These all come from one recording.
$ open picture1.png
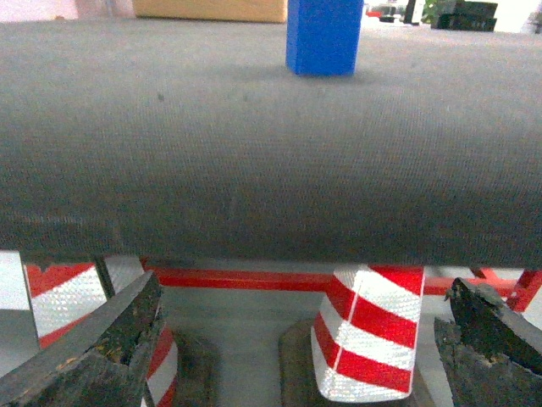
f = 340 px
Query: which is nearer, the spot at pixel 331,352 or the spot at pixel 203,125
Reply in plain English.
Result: The spot at pixel 203,125 is in front.
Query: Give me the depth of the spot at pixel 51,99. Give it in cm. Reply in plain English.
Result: Roughly 17.8 cm from the viewpoint.
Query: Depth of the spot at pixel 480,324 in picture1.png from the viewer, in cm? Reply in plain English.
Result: Roughly 8.5 cm from the viewpoint.
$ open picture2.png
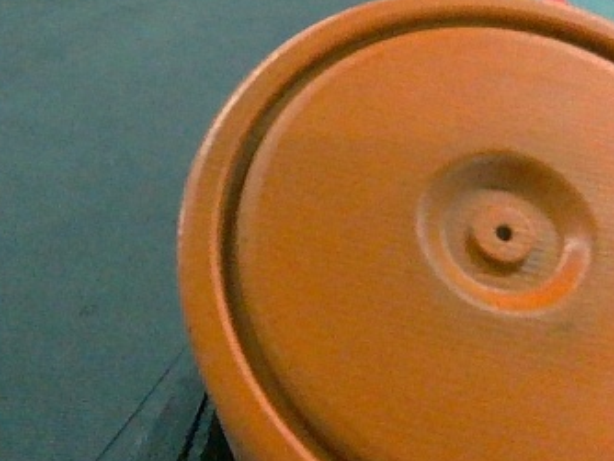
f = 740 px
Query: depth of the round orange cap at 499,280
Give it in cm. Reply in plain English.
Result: The depth is 6.4 cm.
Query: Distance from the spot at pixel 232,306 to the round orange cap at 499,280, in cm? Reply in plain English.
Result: Straight line: 2.3 cm.
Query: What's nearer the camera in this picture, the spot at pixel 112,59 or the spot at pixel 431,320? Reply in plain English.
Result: That would be the spot at pixel 431,320.
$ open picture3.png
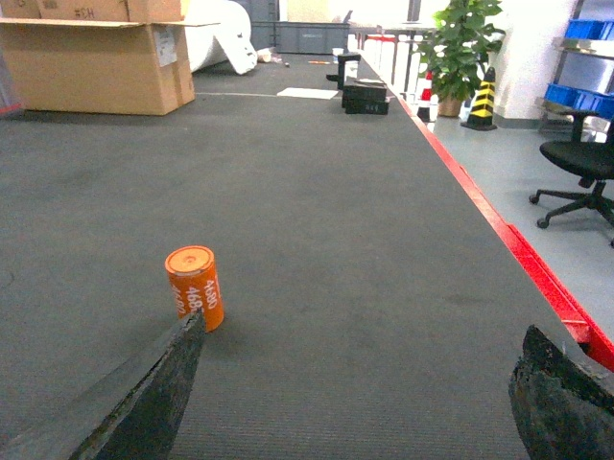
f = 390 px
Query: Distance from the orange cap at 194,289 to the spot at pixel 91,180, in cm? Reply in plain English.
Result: They're about 51.4 cm apart.
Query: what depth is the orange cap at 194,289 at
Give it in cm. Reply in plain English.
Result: The orange cap at 194,289 sits about 35.7 cm away.
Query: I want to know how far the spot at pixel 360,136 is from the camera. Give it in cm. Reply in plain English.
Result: Depth: 101.2 cm.
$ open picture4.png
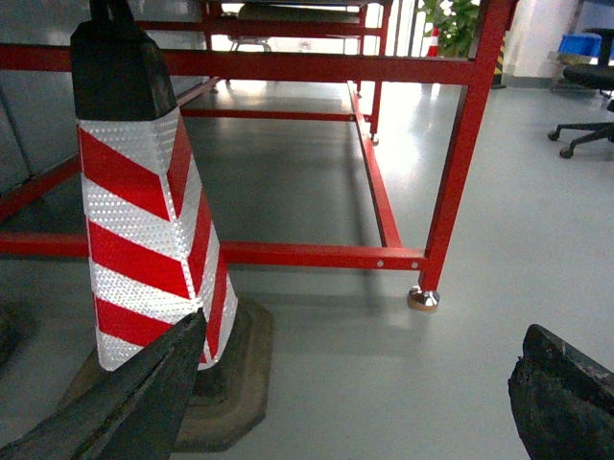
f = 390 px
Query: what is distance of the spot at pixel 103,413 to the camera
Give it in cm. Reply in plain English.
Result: The depth is 6.7 cm.
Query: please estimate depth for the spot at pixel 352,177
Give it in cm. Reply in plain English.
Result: The camera is 165.7 cm from the spot at pixel 352,177.
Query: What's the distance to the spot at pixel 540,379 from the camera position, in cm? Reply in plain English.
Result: It's roughly 8.8 cm from the lens.
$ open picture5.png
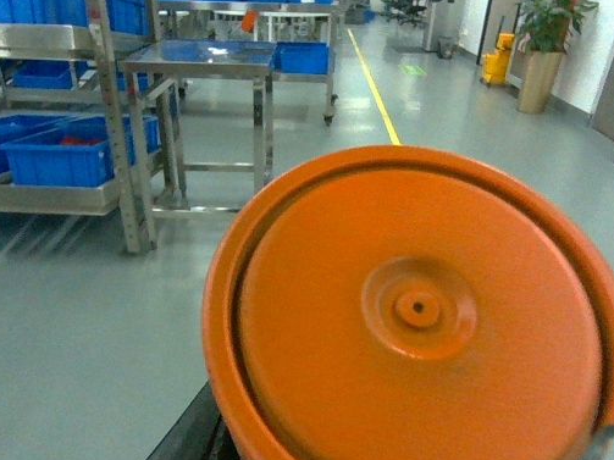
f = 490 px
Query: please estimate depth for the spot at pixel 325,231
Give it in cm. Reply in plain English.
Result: That's 6.6 cm.
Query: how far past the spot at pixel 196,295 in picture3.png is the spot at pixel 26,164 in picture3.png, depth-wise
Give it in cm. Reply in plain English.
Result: The spot at pixel 26,164 in picture3.png is farther by 43.0 cm.
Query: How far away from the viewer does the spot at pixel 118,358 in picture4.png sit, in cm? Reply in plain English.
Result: 62.9 cm.
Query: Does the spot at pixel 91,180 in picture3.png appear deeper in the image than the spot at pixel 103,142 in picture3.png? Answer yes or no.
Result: no
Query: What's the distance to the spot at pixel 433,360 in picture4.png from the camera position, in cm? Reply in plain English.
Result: Somewhere near 81.6 cm.
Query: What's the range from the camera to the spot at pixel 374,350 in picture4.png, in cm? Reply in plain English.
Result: 83.6 cm or so.
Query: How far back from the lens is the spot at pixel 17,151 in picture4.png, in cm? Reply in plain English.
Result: Its depth is about 127.7 cm.
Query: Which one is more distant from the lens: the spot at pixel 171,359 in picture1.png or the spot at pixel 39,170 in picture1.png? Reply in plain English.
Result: I'd go with the spot at pixel 171,359 in picture1.png.
